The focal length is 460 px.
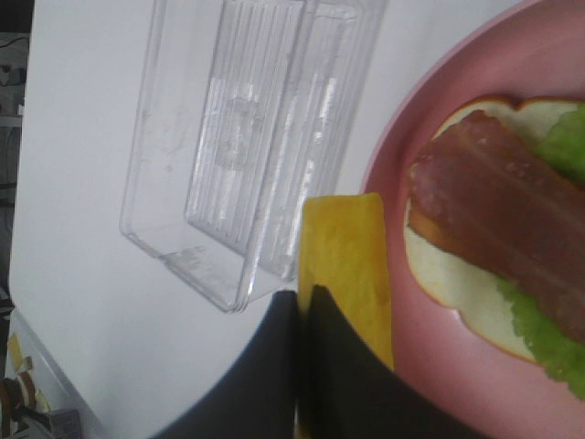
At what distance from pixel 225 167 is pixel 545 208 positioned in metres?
0.218

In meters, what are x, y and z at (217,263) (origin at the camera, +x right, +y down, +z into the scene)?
(-0.051, 0.041, 0.307)

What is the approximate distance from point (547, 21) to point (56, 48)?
49.8 centimetres

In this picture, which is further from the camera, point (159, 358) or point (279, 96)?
point (159, 358)

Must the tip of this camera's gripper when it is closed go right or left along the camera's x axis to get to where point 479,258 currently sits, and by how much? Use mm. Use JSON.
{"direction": "right", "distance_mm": 76}

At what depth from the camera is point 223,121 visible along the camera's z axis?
330 millimetres

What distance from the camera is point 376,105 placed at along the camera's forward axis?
252mm

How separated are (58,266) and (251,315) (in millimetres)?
319

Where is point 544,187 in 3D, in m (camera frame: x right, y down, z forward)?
(0.091, -0.006, 0.166)

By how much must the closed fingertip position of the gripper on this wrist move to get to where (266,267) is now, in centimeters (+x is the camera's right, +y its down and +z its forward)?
(-1.8, 1.2, 18.6)

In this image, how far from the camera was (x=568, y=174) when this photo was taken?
167 mm

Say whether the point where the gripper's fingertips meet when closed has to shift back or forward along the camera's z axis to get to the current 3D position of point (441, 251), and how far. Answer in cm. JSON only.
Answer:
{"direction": "forward", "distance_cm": 8.1}

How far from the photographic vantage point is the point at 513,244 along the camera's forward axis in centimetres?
17.5

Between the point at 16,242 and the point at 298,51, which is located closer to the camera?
the point at 298,51

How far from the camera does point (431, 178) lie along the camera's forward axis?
0.200 m

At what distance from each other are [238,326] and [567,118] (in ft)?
0.810

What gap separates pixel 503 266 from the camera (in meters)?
0.180

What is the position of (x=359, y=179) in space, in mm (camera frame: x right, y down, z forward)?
(38, -13, 259)

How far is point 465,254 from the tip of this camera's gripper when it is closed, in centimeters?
10.1

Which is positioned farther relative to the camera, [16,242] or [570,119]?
[16,242]

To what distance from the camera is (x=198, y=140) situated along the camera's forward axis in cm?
34.7

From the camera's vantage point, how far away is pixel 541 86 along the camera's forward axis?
191 millimetres

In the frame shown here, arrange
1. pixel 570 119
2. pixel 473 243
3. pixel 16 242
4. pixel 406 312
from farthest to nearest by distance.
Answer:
pixel 16 242 → pixel 406 312 → pixel 473 243 → pixel 570 119

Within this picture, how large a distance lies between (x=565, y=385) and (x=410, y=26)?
0.592ft

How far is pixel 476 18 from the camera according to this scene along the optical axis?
21.7 cm

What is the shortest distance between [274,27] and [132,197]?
15.9cm

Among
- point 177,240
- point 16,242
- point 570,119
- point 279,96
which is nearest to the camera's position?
point 570,119
